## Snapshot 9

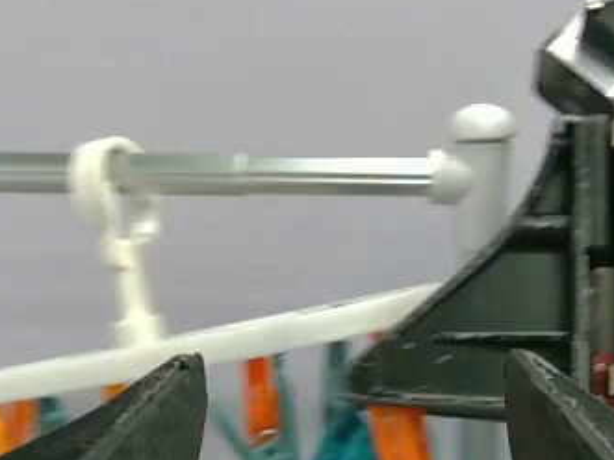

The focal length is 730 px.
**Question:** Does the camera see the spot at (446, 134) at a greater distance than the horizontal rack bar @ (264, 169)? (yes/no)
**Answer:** Yes

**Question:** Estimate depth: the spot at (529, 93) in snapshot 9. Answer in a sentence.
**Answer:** Looking through the camera, the spot at (529, 93) in snapshot 9 is about 57.2 cm away.

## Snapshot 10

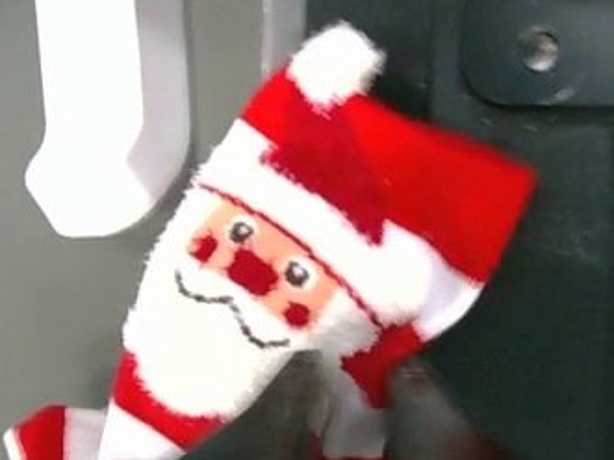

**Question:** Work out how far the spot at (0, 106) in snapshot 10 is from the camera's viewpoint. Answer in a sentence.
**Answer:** The estimated depth of the spot at (0, 106) in snapshot 10 from the camera is 21.4 cm.

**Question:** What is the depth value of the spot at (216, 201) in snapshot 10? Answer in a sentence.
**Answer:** As far as I can tell, the spot at (216, 201) in snapshot 10 is 14.3 cm from the camera.

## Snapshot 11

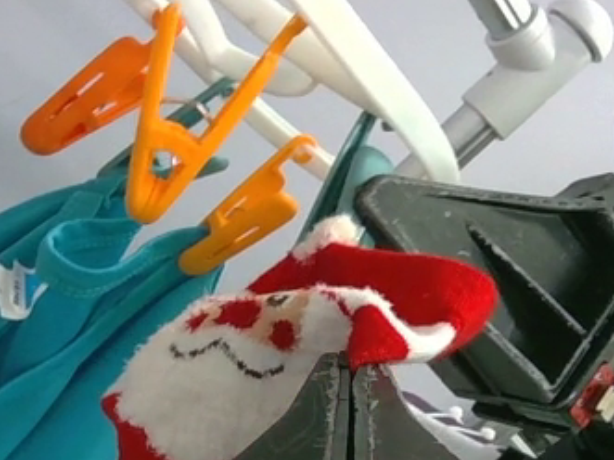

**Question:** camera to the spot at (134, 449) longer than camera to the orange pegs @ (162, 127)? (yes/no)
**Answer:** No

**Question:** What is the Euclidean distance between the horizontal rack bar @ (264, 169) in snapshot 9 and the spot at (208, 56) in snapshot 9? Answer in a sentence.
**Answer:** The real-world distance between the horizontal rack bar @ (264, 169) in snapshot 9 and the spot at (208, 56) in snapshot 9 is approximately 28.9 cm.

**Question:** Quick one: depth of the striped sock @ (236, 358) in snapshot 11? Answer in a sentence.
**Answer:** The scene depth at the striped sock @ (236, 358) in snapshot 11 is 14.8 cm.

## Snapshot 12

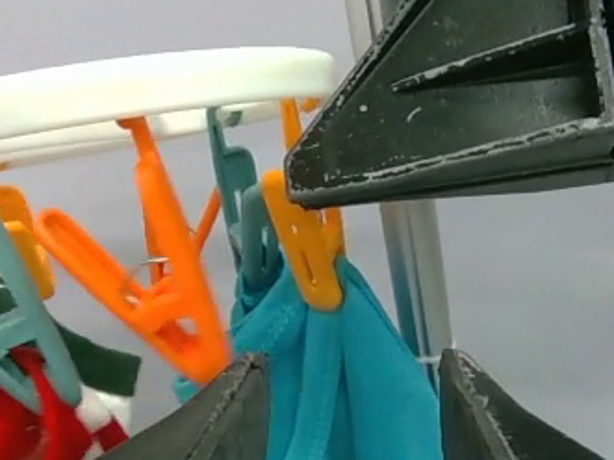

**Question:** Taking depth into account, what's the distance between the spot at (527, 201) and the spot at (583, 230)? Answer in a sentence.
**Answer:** A string stretched from the spot at (527, 201) to the spot at (583, 230) would measure 4.6 cm.

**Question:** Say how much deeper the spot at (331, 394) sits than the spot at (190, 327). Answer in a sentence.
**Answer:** From the viewpoint, the spot at (331, 394) is farther than the spot at (190, 327) by approximately 8.0 cm.

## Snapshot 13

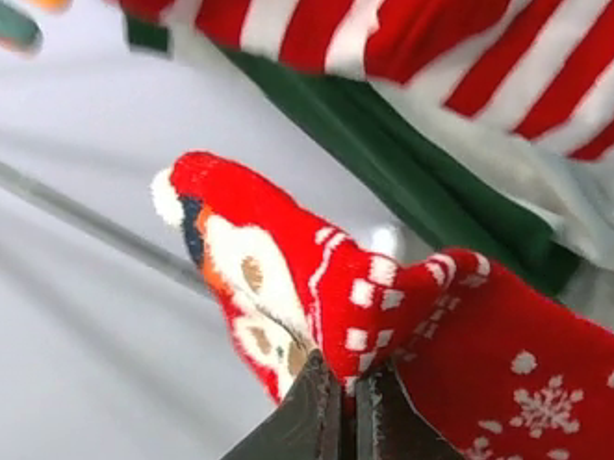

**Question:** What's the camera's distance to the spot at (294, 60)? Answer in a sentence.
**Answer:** The camera sees the spot at (294, 60) at a depth of 25.1 cm.

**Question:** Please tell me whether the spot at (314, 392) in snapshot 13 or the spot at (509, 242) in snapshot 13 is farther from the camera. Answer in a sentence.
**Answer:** Between the spot at (314, 392) in snapshot 13 and the spot at (509, 242) in snapshot 13, the one lying at greater depth is the spot at (509, 242) in snapshot 13.

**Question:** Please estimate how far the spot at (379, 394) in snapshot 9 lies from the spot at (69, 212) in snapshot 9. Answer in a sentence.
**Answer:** The spot at (69, 212) in snapshot 9 lies at a distance from the spot at (379, 394) in snapshot 9 of about 46.9 cm.

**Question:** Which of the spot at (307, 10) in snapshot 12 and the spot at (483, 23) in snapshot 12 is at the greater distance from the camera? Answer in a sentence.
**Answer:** Seen from the camera, of the spot at (307, 10) in snapshot 12 and the spot at (483, 23) in snapshot 12 the further one is the spot at (307, 10) in snapshot 12.

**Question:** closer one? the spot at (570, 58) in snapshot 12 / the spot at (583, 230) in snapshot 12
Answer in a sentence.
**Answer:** The nearer to the camera, of the spot at (570, 58) in snapshot 12 and the spot at (583, 230) in snapshot 12, is the spot at (570, 58) in snapshot 12.

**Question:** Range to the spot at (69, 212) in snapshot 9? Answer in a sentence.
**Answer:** The spot at (69, 212) in snapshot 9 lies at roughly 64.6 cm from the camera.

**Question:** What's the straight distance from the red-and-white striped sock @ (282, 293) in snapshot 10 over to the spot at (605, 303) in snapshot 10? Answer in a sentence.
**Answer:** As the crow flies, the red-and-white striped sock @ (282, 293) in snapshot 10 to the spot at (605, 303) in snapshot 10 is 6.0 cm.

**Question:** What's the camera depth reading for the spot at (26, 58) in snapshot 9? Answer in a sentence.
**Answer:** Seen from the camera, the spot at (26, 58) in snapshot 9 lies at a depth of 62.6 cm.

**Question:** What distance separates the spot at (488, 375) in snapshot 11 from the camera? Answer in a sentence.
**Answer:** The spot at (488, 375) in snapshot 11 is at a depth of 22.3 cm.

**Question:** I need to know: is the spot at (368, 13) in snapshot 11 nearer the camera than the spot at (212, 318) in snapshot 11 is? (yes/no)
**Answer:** No

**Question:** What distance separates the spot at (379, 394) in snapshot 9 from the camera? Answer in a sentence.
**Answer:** The distance between the camera and the spot at (379, 394) in snapshot 9 comes out to 24.5 cm.

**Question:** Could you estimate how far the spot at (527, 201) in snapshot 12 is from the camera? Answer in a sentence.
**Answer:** From the lens, the spot at (527, 201) in snapshot 12 is about 51.6 cm away.

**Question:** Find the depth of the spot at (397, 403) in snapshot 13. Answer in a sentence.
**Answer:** The camera sees the spot at (397, 403) in snapshot 13 at a depth of 11.1 cm.

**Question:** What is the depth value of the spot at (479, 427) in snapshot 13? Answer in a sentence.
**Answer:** The photo places the spot at (479, 427) in snapshot 13 at a depth of 15.8 cm.

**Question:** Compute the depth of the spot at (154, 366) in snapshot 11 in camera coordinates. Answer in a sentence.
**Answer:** The estimated depth of the spot at (154, 366) in snapshot 11 from the camera is 15.6 cm.

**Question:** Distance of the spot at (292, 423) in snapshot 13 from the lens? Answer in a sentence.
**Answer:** Seen from the camera, the spot at (292, 423) in snapshot 13 lies at a depth of 10.3 cm.

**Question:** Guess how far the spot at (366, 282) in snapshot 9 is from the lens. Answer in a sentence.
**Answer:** The camera is separated from the spot at (366, 282) in snapshot 9 by 61.7 cm.

